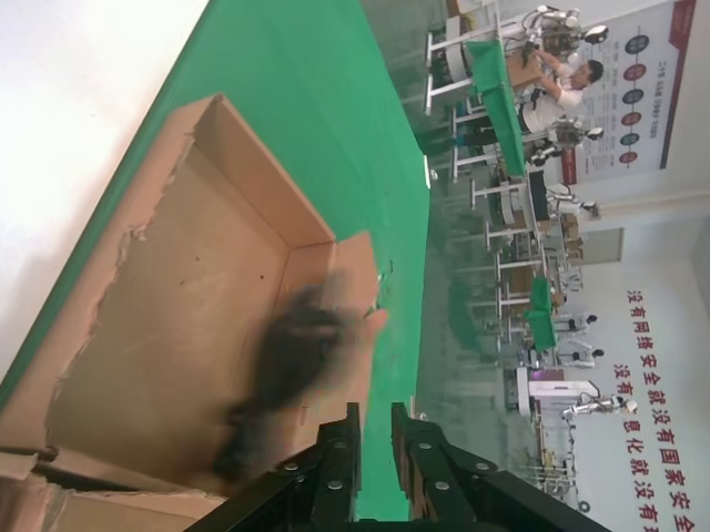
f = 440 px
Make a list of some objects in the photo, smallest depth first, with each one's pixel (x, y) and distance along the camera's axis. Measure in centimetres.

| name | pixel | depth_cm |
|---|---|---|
| open cardboard box | [159, 329] | 28.8 |
| green table | [311, 78] | 52.2 |
| green table | [490, 78] | 353.6 |
| open cardboard box | [520, 74] | 384.9 |
| wall poster | [642, 55] | 456.3 |
| white machine | [566, 394] | 488.5 |
| green table | [538, 316] | 504.9 |

